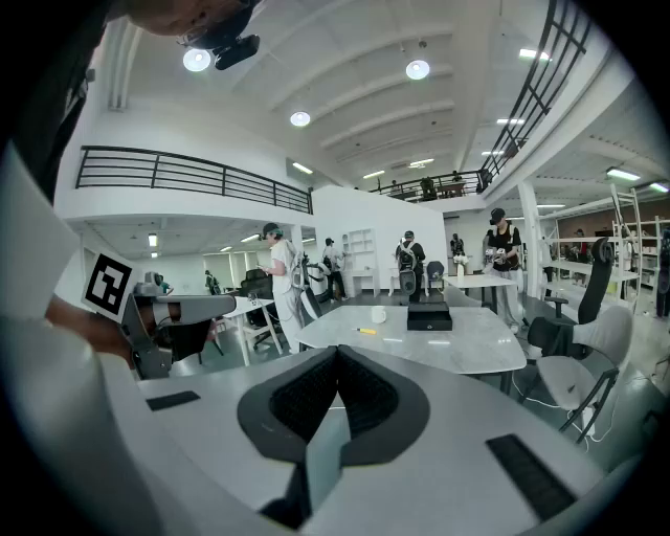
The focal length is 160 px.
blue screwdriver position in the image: Not found
line length the surface at (401,298) to the surface at (400,142): 6.31 meters
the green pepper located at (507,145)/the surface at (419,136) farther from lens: No green pepper visible
the surface at (281,184) camera distance: 4.32 meters
the container located at (429,315) distance to camera: 0.84 meters
